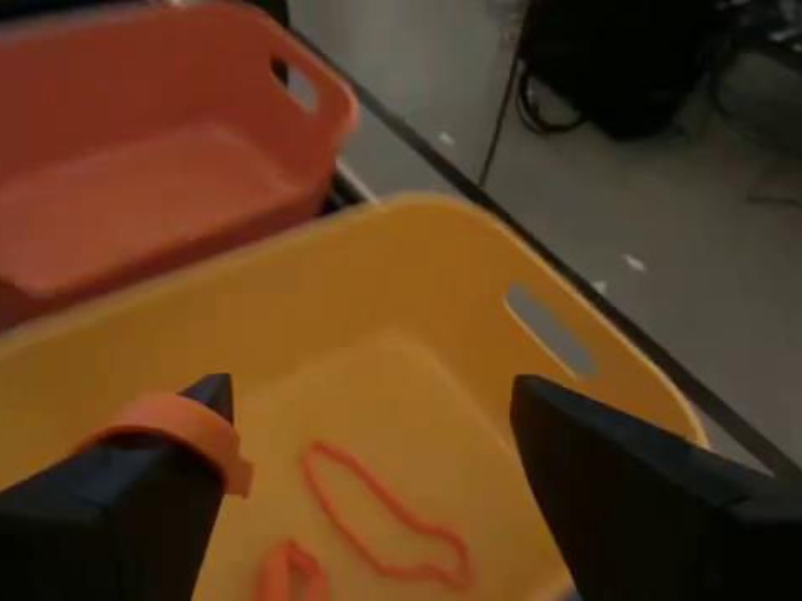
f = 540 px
**Question:** In the direction the fingers point, how far is the yellow-orange basket at pixel (573, 349) ahead of the jaws? [cm] Leave out the unit.
**Answer:** 9.5

**Question:** Does the end effector need a leftward or rightward shift to align with the yellow-orange basket at pixel (573, 349)?
**Answer:** right

